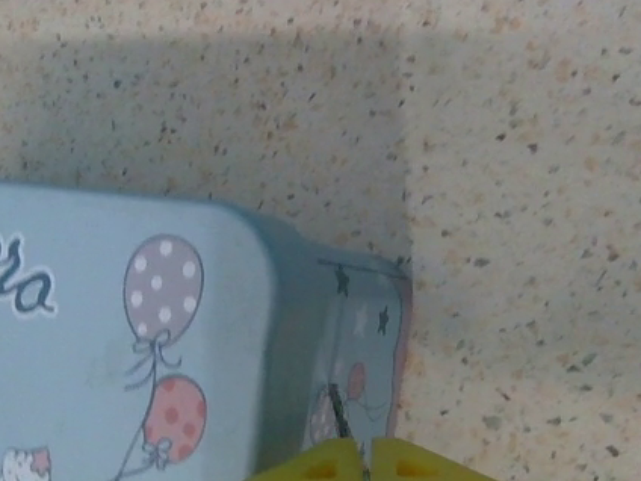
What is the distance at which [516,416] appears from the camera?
0.456 ft

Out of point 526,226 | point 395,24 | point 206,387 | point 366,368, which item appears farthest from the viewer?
point 395,24

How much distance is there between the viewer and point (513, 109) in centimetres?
14.8

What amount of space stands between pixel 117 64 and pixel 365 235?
0.364 ft

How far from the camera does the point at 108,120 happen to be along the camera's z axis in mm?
207

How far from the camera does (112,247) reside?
9.4cm

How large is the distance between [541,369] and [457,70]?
8.0cm

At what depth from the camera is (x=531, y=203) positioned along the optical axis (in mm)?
143

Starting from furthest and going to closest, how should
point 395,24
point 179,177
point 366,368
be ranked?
point 179,177
point 395,24
point 366,368

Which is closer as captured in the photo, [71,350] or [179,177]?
[71,350]

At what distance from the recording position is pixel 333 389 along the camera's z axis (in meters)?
0.10

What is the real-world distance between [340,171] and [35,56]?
5.32 inches

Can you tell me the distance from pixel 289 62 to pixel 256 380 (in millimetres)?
122

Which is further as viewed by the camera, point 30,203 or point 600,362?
point 600,362

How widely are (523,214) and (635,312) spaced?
0.113 ft

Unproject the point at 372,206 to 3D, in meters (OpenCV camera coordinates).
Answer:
(0.014, -0.009, 0.161)

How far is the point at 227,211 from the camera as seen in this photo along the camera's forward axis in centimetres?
8.6

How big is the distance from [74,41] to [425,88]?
0.13 meters

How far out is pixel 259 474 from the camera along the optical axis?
7.9cm

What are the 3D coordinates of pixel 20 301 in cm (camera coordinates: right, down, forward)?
(-4.9, 1.0, 9.9)

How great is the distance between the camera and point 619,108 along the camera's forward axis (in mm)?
137

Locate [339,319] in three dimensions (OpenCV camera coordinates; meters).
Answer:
(0.003, 0.014, 0.101)

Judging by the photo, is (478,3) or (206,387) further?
(478,3)
